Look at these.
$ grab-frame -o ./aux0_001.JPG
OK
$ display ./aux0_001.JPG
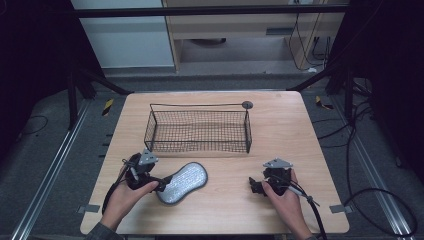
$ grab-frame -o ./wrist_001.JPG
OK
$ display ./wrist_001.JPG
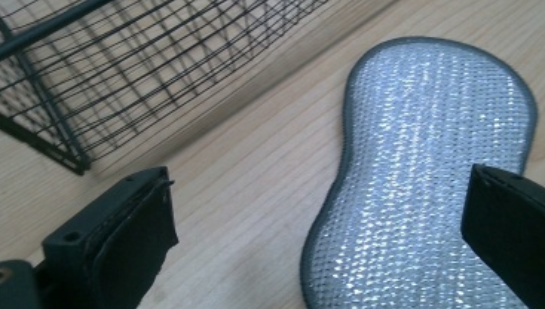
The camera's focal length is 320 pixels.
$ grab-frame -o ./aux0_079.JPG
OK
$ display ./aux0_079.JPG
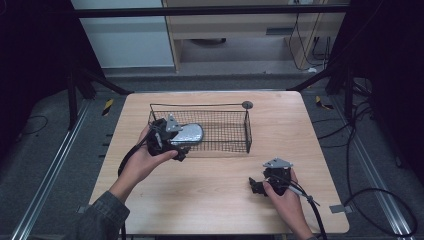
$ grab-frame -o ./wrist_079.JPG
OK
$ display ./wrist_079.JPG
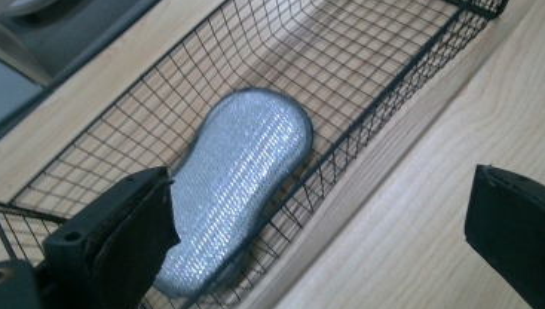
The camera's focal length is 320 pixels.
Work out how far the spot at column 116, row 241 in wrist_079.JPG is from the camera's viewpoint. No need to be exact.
~7 cm
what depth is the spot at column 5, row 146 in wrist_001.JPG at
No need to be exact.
~20 cm
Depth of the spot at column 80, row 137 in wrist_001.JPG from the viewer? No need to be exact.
~19 cm
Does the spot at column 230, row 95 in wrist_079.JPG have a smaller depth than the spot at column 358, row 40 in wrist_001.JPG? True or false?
false
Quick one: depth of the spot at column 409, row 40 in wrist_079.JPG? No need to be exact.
~28 cm
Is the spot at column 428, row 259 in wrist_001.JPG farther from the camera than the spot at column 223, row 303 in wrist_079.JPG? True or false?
false
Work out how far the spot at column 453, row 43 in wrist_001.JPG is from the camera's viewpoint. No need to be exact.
~18 cm
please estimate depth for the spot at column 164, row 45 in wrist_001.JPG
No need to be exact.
~21 cm
